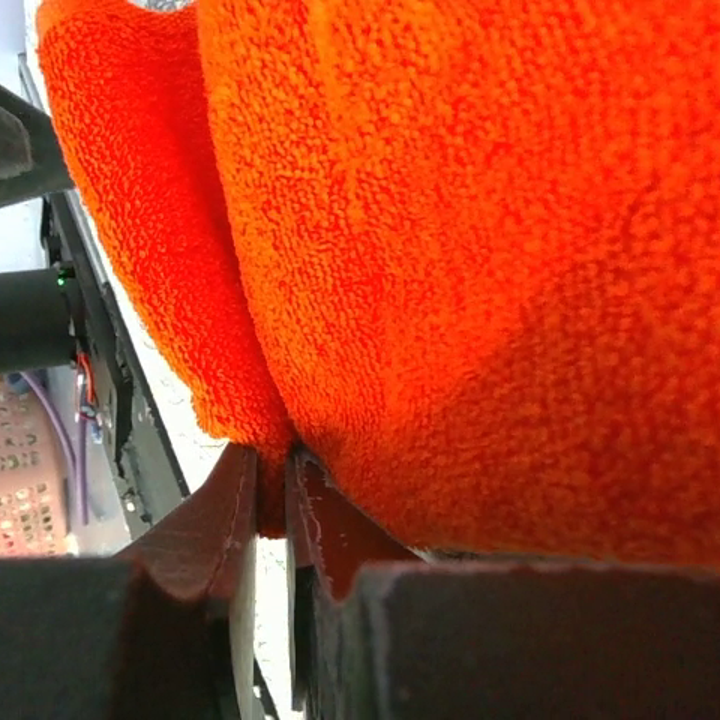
the towel at (536, 225) L/R = right
